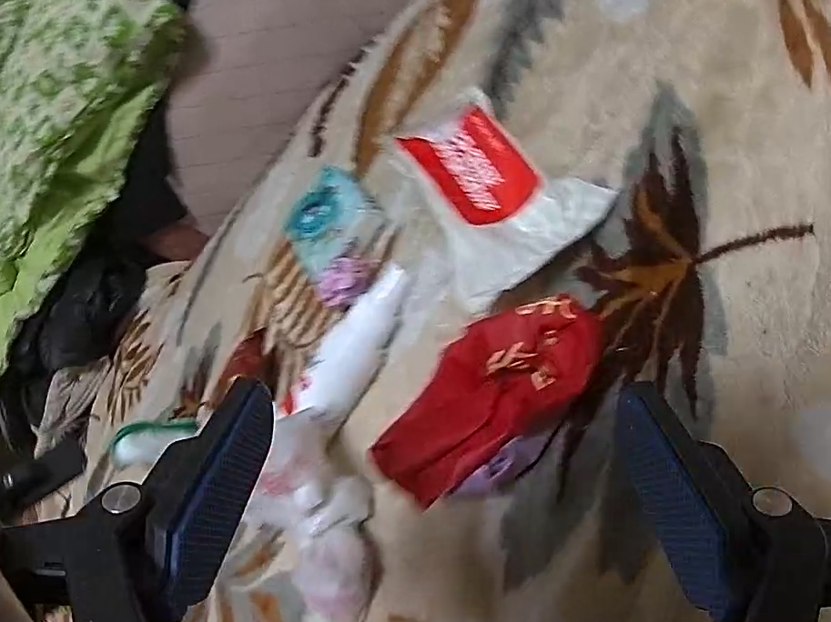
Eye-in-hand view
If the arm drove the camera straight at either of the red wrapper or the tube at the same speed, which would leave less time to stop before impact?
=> The red wrapper
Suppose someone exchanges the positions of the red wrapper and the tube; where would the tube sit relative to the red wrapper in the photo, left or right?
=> Right
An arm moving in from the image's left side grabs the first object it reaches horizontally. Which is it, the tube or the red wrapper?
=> The tube
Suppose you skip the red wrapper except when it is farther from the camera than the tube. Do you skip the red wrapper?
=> Yes
